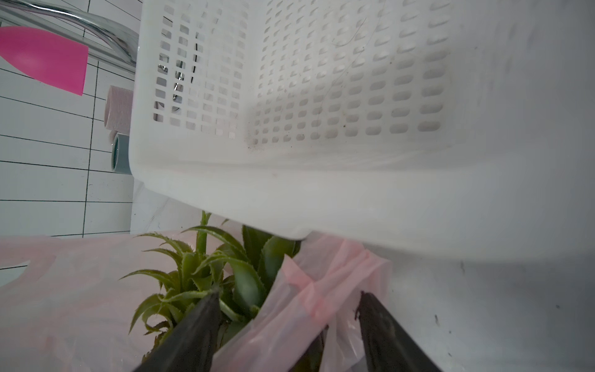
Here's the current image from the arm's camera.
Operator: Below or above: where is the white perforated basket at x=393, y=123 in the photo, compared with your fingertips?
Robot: The white perforated basket at x=393, y=123 appears above the fingertips in the photo.
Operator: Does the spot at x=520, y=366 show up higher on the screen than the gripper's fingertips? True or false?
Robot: False.
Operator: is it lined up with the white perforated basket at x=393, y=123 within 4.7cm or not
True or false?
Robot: false
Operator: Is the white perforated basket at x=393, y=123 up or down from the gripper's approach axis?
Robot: Move the gripper up.
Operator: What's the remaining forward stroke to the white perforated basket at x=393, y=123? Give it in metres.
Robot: 0.071m ahead.
